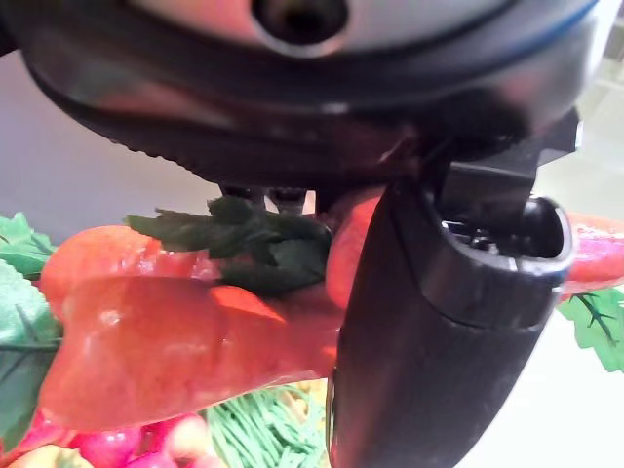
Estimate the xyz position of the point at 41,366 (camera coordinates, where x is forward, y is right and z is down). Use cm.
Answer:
(9.4, -9.2, 3.8)

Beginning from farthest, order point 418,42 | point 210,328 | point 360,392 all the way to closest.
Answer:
point 210,328 → point 360,392 → point 418,42

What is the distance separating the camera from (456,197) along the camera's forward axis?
4.8cm

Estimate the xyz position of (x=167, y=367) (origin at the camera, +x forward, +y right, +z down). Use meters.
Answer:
(0.079, -0.042, 0.032)

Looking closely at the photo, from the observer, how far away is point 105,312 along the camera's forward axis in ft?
0.266

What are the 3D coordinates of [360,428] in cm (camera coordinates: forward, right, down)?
(6.2, 0.8, 3.8)

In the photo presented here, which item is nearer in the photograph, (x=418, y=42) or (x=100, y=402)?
(x=418, y=42)

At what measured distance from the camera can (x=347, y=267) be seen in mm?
77

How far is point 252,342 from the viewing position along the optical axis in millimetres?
84

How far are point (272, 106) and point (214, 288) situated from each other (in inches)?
2.37

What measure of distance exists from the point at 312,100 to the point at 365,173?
2.5 centimetres

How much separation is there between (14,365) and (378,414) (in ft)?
0.372

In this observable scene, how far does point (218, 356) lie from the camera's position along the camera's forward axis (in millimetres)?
81

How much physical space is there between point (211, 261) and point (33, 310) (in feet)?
0.189

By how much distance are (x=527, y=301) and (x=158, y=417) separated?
0.096m

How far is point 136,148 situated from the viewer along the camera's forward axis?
2.41 inches

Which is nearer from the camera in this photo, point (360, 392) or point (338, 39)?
point (338, 39)

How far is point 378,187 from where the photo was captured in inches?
3.01

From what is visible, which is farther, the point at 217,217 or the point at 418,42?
the point at 217,217

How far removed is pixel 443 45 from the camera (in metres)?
0.039

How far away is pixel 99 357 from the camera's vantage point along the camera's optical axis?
78mm

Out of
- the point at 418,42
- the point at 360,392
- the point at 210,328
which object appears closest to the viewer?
the point at 418,42

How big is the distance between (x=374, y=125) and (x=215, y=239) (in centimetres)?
6.6
